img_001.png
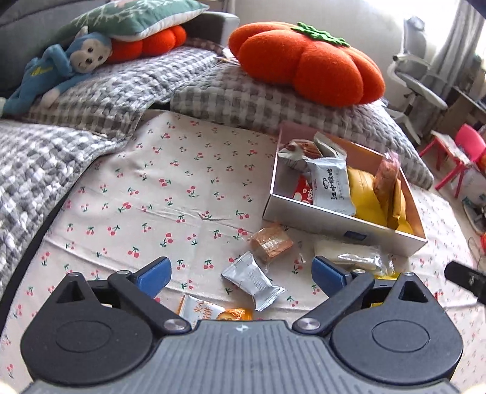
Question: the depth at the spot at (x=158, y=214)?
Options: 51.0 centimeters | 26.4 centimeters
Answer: 26.4 centimeters

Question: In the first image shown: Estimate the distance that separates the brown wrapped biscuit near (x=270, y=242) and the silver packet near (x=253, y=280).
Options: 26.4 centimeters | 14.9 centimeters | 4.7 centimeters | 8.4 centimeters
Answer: 4.7 centimeters

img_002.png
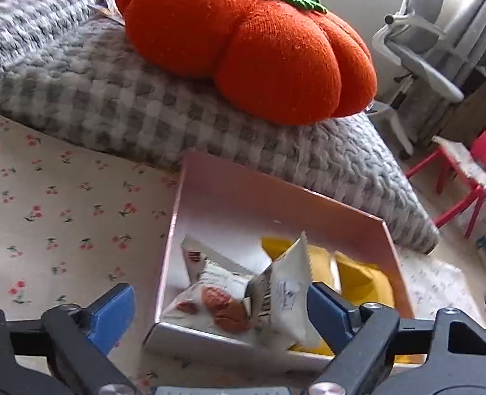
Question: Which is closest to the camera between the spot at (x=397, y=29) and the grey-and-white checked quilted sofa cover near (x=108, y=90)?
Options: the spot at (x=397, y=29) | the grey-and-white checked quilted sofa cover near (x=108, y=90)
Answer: the grey-and-white checked quilted sofa cover near (x=108, y=90)

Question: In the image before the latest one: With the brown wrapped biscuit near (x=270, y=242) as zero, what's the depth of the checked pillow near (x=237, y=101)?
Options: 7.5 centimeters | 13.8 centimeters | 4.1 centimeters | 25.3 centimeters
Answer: 13.8 centimeters

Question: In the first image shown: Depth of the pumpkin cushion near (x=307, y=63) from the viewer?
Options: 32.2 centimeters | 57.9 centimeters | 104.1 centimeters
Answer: 32.2 centimeters

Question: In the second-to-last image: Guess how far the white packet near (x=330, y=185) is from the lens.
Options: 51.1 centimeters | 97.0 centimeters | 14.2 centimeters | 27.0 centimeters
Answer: 27.0 centimeters

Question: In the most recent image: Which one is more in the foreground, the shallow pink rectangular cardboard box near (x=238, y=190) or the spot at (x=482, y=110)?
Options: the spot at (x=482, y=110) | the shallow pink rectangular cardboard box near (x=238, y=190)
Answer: the shallow pink rectangular cardboard box near (x=238, y=190)

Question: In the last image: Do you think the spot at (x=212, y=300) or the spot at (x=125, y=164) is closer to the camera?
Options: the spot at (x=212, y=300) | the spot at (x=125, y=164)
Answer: the spot at (x=212, y=300)

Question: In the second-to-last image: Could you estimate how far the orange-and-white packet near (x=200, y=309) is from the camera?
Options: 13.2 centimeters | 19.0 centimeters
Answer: 19.0 centimeters

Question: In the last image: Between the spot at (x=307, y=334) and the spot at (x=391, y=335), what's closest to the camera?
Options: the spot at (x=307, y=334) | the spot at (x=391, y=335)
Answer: the spot at (x=391, y=335)

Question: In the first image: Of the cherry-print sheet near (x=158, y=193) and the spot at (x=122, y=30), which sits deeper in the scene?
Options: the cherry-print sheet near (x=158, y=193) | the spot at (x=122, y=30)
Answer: the spot at (x=122, y=30)

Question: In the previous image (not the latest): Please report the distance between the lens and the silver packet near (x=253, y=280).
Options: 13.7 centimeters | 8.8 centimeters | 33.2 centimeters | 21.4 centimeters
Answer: 21.4 centimeters

